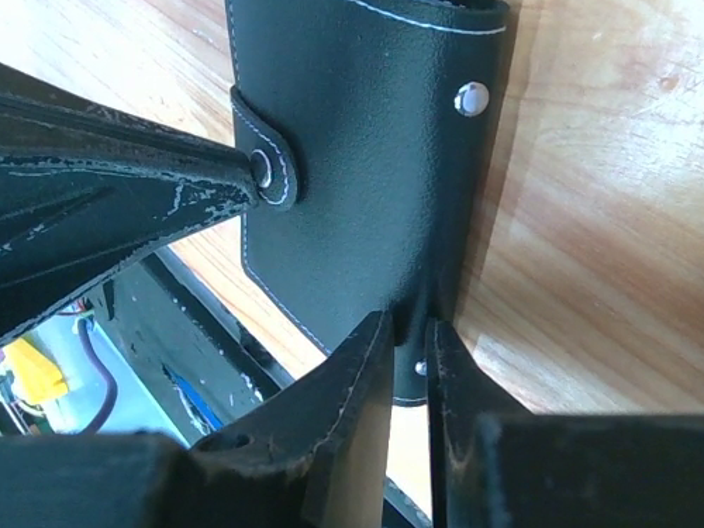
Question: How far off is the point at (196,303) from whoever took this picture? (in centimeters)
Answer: Depth: 32.4 centimeters.

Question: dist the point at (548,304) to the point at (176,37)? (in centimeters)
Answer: Looks like 16.4 centimeters.

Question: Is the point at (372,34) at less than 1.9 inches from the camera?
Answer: no

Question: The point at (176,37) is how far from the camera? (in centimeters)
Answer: Roughly 21.9 centimeters from the viewpoint.

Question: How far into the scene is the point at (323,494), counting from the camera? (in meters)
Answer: Maybe 0.066 meters.

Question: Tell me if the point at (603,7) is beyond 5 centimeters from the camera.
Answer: yes

